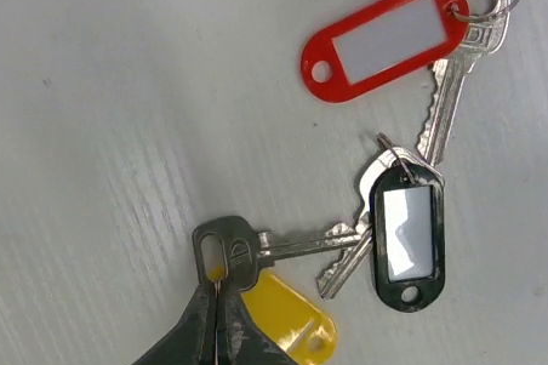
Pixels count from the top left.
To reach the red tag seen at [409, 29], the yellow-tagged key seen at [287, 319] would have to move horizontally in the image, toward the right.
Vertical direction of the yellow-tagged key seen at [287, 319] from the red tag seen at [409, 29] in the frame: down
